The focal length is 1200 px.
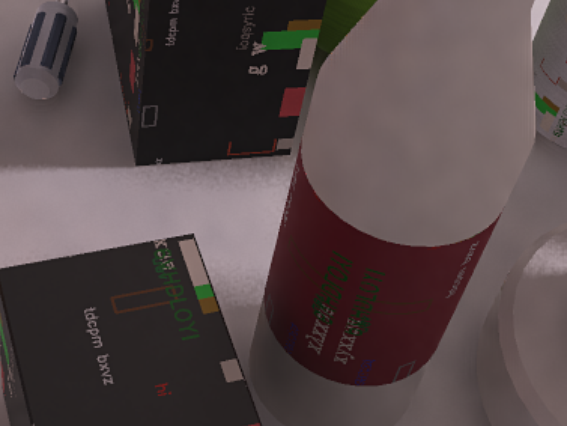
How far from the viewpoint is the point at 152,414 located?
1.069 feet

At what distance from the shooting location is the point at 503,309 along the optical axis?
419mm

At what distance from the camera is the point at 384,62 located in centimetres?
29.5

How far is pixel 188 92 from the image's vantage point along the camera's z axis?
0.446 meters

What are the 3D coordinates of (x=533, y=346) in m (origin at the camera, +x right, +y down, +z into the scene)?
(0.083, 0.045, 0.407)

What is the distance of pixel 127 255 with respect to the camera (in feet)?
1.171

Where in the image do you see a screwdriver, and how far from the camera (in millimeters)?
[53, 29], 488 millimeters

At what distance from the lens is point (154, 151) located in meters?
0.469

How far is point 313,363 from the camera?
14.90 inches

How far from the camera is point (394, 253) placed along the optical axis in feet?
1.070
